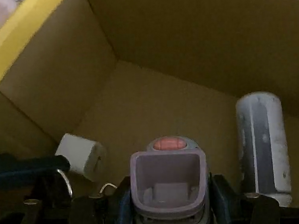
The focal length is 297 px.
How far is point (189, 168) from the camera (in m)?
0.129
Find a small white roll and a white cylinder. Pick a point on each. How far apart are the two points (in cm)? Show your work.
Small white roll: pixel (80, 161), depth ~ 20.3 cm
White cylinder: pixel (263, 143), depth ~ 17.7 cm
Gap across the image ~ 12.3 cm
Depth gap = 20.3 - 17.7 = 2.6 cm
Straight-line distance = sqrt(gap across the image**2 + depth gap**2) = sqrt(12.3**2 + 2.6**2) = 12.6 cm
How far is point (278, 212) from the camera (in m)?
0.083
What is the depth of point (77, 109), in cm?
23.7
